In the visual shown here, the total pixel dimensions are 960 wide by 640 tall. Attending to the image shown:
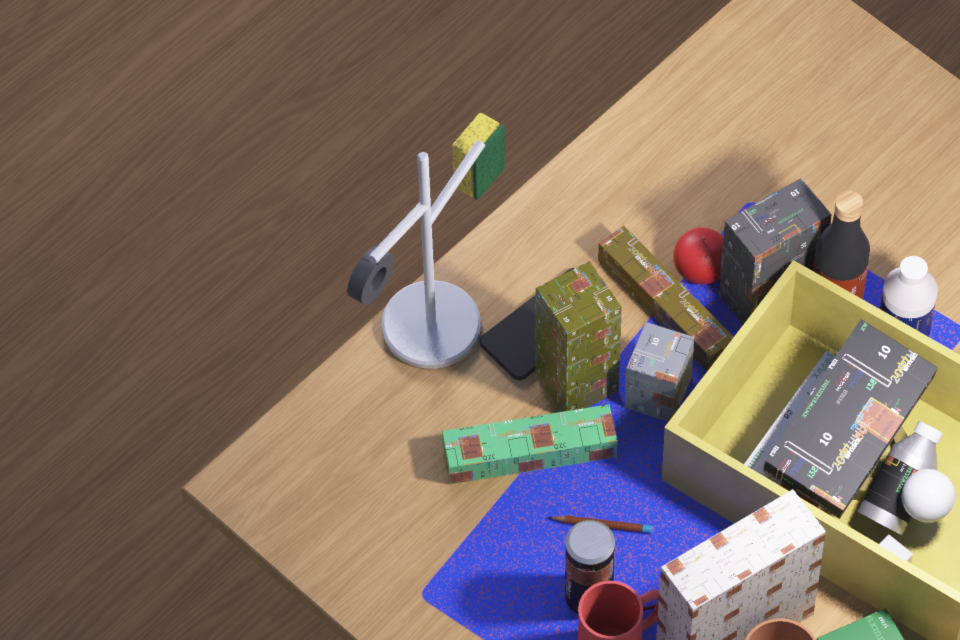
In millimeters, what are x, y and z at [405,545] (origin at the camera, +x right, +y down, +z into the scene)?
(-82, 249, 4038)

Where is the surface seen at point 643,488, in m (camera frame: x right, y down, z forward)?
(0.182, 0.188, 4.069)

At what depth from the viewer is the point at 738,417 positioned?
411.1 cm

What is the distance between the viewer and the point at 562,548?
4032mm

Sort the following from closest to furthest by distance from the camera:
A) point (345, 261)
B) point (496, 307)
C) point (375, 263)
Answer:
point (375, 263) → point (496, 307) → point (345, 261)

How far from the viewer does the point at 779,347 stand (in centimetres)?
415.7

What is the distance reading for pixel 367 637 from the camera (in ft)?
13.058

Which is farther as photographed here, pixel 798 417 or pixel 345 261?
pixel 345 261

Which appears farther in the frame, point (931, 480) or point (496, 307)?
point (496, 307)

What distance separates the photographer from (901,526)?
3.992 metres

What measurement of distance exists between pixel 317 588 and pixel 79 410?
953 millimetres

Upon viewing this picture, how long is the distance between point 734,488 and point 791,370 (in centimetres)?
21.9

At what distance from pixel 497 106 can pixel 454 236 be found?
223mm

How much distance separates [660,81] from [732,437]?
49.4cm

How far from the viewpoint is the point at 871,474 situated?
13.356ft

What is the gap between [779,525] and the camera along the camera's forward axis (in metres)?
3.822

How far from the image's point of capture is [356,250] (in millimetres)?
5001
